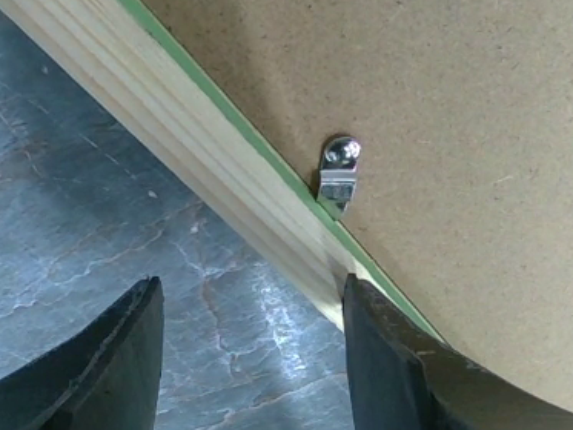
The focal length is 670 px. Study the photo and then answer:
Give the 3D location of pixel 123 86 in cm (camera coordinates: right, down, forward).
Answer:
(-2.8, -2.2, 11.2)

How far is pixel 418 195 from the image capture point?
15.1cm

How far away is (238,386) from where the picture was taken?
8.10 inches

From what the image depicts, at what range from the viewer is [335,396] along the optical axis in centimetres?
21.9

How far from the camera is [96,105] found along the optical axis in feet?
0.443

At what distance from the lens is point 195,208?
0.157 meters

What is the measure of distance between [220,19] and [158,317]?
0.196 ft

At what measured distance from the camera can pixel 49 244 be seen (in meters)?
0.157

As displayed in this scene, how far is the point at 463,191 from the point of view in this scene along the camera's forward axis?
0.152 metres

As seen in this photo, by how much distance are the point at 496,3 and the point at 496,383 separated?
70 mm

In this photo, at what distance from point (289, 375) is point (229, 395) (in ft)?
0.066

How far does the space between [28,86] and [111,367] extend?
6.5 cm

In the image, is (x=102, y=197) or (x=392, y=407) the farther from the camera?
(x=102, y=197)

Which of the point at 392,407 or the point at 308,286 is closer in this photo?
the point at 392,407

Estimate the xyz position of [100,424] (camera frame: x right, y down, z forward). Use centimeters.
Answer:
(-2.4, 2.7, 8.6)

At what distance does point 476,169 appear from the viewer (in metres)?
0.148

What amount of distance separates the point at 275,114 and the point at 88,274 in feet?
0.222

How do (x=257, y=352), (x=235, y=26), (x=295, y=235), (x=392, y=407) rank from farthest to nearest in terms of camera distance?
(x=257, y=352)
(x=295, y=235)
(x=235, y=26)
(x=392, y=407)

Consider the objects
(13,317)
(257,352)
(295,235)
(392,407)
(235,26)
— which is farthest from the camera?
(257,352)

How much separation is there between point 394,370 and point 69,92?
0.275ft

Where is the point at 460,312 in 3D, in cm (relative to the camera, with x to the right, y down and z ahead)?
(4.7, 2.6, 18.2)

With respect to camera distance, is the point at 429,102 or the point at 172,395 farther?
the point at 172,395

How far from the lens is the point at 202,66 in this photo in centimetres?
12.1
